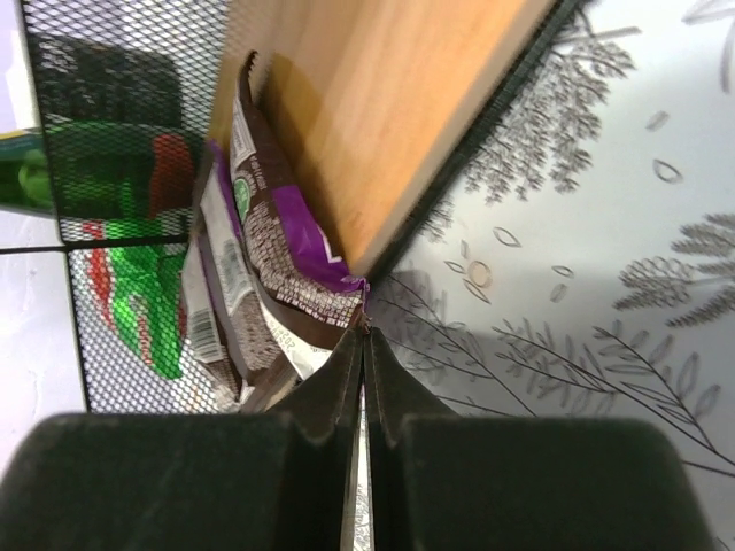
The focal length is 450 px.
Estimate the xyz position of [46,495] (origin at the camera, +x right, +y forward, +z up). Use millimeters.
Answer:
(-22, 30, -15)

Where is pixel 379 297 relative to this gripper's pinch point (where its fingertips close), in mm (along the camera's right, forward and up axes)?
(6, 20, 13)

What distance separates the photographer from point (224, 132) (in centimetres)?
23.6

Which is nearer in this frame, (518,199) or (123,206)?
(518,199)

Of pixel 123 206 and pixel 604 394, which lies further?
pixel 123 206

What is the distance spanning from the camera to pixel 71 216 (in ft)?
0.929

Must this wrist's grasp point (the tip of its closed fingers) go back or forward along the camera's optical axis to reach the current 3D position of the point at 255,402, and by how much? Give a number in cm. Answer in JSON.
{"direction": "forward", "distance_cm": 6.1}

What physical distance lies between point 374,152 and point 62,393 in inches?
23.77

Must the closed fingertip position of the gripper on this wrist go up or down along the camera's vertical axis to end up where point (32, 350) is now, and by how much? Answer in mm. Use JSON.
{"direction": "down", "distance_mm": 66}

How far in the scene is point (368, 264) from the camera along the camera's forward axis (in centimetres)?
15.1

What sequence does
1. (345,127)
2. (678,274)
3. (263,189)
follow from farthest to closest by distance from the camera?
(263,189), (345,127), (678,274)

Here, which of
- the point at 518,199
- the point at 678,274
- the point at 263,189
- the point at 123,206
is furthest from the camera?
the point at 123,206

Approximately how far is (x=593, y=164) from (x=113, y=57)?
357 mm

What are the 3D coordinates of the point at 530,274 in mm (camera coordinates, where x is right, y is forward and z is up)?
(41, 113, 1)

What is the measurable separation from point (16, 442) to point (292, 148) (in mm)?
592

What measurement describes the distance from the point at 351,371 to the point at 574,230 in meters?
0.060

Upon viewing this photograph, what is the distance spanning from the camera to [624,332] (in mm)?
96

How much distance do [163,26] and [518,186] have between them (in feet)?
1.230

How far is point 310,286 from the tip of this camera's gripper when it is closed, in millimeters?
25

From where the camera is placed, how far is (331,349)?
15.0cm

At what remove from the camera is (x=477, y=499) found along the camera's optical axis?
0.030m

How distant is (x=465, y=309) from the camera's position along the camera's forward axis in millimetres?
133

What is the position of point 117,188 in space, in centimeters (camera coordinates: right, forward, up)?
(-16.3, 29.2, 6.0)

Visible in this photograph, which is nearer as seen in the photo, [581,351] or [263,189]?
[581,351]

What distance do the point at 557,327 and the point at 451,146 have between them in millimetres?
53

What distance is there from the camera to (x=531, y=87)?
10.6 cm

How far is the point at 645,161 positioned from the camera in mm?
88
